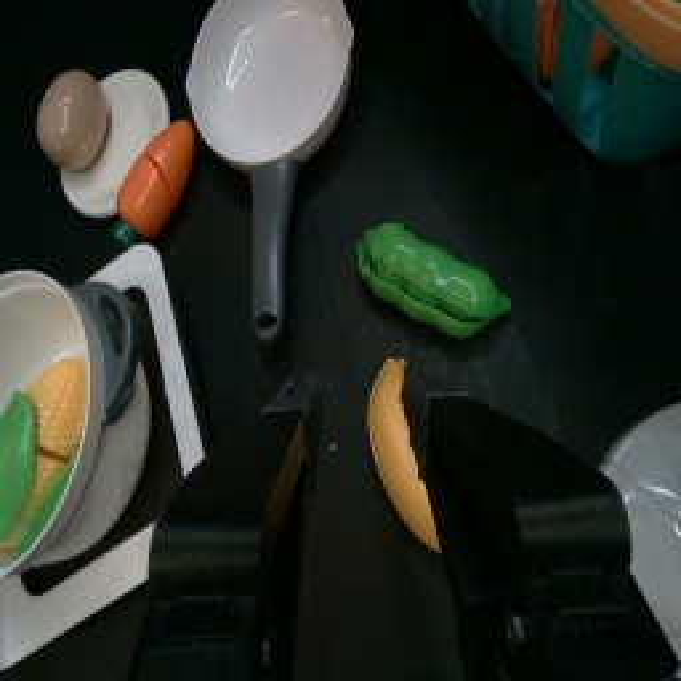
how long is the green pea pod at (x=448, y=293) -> Probably 86 millimetres.
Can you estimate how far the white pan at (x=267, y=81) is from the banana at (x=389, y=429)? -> 214 millimetres or so.
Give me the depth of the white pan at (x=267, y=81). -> Maybe 307 millimetres.
